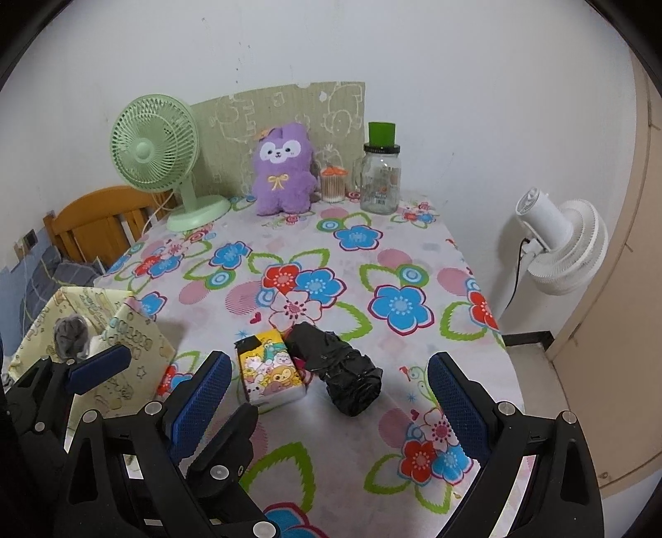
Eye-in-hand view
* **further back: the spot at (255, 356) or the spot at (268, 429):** the spot at (255, 356)
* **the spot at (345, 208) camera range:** 0.53 m
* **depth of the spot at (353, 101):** 0.48 m
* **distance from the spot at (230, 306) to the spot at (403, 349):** 0.22 m
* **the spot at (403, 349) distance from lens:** 0.25 m
